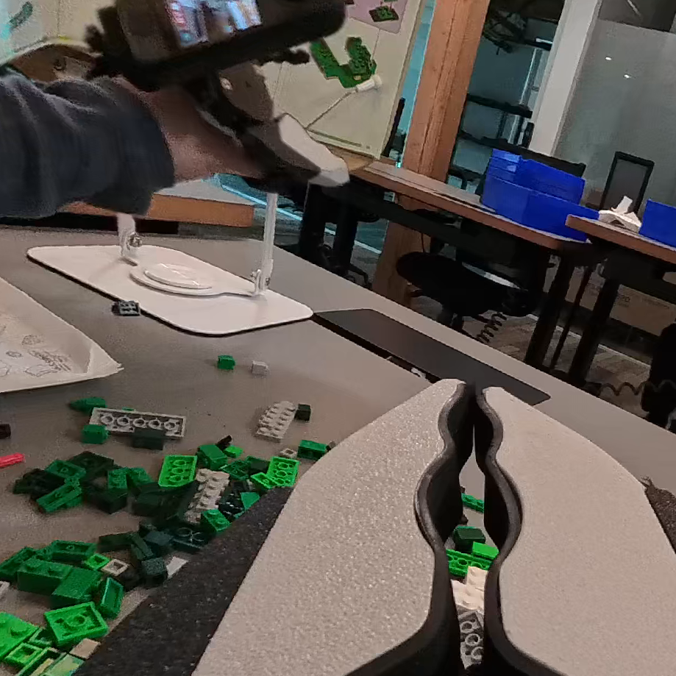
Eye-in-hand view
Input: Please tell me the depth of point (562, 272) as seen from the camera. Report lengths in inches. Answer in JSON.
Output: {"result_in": 80}
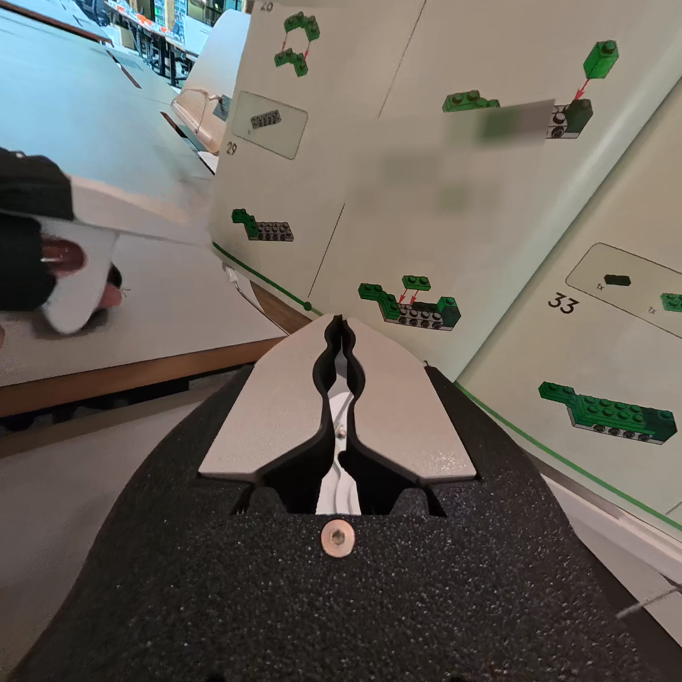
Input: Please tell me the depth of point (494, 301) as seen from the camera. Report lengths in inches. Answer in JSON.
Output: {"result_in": 5}
